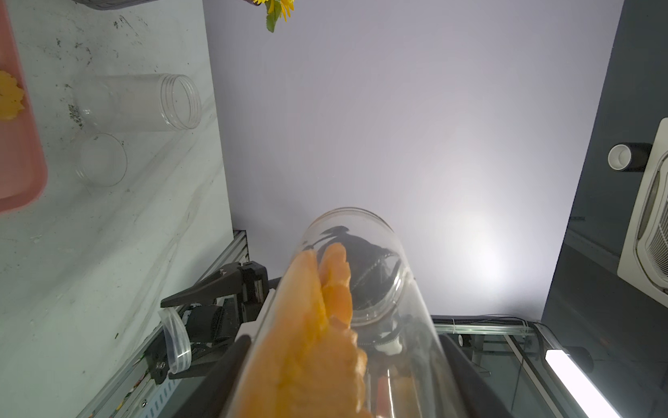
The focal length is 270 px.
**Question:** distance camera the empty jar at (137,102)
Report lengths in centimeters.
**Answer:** Somewhere near 32.6 cm.

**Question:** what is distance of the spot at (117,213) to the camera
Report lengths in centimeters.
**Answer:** Close to 39.7 cm.

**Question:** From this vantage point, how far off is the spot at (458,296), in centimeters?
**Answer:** I'd estimate 85.1 cm.

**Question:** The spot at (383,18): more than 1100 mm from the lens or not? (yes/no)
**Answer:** no

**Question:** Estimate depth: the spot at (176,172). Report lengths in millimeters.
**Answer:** About 521 mm from the camera.

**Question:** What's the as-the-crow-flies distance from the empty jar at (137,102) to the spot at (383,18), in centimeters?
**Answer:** I get 54.9 cm.

